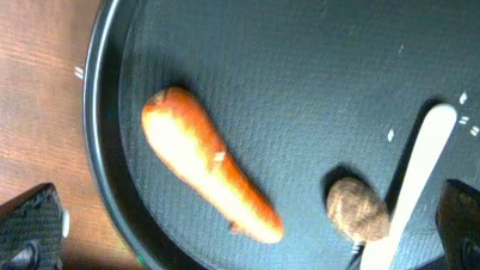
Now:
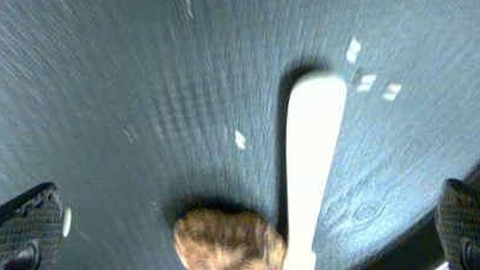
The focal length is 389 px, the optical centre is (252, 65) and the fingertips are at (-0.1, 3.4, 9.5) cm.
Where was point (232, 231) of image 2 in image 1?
[371, 195]
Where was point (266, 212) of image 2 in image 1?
[380, 195]
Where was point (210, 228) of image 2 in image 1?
[359, 188]
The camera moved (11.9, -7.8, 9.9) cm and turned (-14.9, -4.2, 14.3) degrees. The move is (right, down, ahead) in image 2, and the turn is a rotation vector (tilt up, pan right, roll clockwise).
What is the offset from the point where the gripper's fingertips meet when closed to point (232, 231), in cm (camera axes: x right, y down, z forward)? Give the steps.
In image 1: (371, 195)
Lens distortion: small
Corrected for the turn = (371, 195) rotated by (14.9, 4.2, -14.3) degrees = (413, 56)
Disparity in x = 413 - 232 = 181 px
Pixels from centre = 413 - 252 = 161 px
Depth = (focal length × move right - pixels from centre × move ahead) / disparity = (389 × 11.9 - 161 × 9.9) / 181 = (4629.1 - 1593.9) / 181 = 3035.2 / 181 = 16.8 cm
Right of the camera = (x - centre x) × depth / focal length = (232 - 252) × 16.8 / 389 = -0.9 cm
Down from the camera = (y - centre y) × depth / focal length = (231 - 65) × 16.8 / 389 = 7.2 cm
Offset = (right, down, depth) - fingertips = (-0.9, 7.2, 16.8) - (-0.1, 3.4, 9.5) = (-0.8, 3.8, 7.3) cm
Would the fingertips close on that exact spot? no
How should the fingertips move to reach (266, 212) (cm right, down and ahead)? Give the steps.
In image 1: (380, 195)
Lens distortion: small
Corrected for the turn = (380, 195) rotated by (14.9, 4.2, -14.3) degrees = (422, 54)
Disparity in y = 54 - 212 = -158 px
Pixels from centre = 54 - 65 = -11 px
Depth = (focal length × move down - pixels from centre × move ahead) / disparity = (389 × (-7.8) - (-11) × 9.9) / (-158) = (-3034.2 - (-108.9)) / (-158) = -2925.3 / (-158) = 18.5 cm
Right of the camera = (x - centre x) × depth / focal length = (266 - 252) × 18.5 / 389 = 0.7 cm
Down from the camera = (y - centre y) × depth / focal length = (212 - 65) × 18.5 / 389 = 7.0 cm
Offset = (right, down, depth) - fingertips = (0.7, 7.0, 18.5) - (-0.1, 3.4, 9.5) = (0.8, 3.6, 9.0) cm
Would the fingertips close on that exact spot? no
